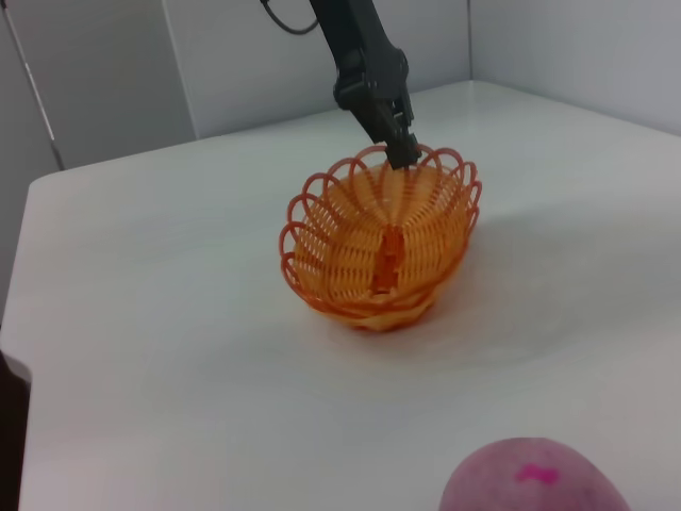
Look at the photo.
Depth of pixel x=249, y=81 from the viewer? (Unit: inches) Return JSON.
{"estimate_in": 32.4}

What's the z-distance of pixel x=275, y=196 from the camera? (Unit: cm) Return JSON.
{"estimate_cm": 58.5}

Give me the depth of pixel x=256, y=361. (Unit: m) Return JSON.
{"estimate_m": 0.352}

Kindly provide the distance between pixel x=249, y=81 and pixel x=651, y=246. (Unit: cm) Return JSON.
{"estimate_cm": 56.6}

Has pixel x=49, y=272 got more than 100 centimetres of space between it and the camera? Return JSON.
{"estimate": false}

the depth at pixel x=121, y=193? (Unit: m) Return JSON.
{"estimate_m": 0.653}

